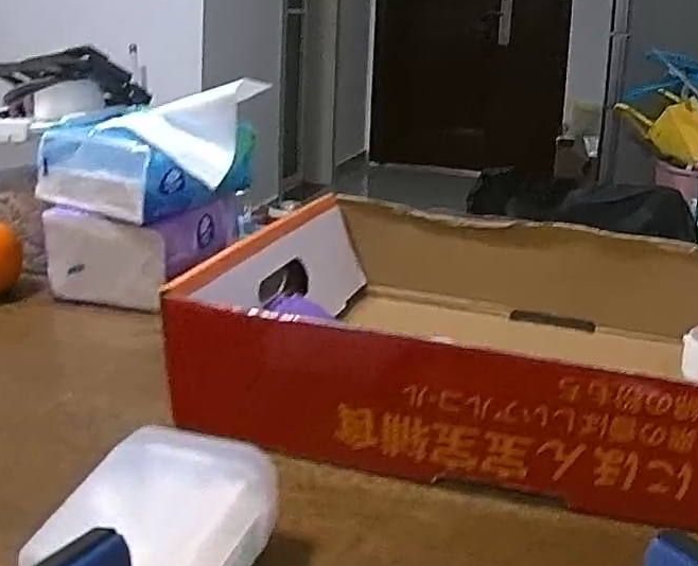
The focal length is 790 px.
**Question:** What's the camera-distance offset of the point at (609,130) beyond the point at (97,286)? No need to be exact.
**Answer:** 239 centimetres

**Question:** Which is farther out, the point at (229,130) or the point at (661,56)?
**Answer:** the point at (661,56)

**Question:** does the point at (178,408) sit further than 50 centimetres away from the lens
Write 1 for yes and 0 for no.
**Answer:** 0

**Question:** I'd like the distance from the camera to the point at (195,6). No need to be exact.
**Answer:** 268 centimetres

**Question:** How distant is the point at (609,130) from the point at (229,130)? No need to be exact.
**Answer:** 266 centimetres

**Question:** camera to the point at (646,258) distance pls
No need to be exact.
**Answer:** 49 centimetres

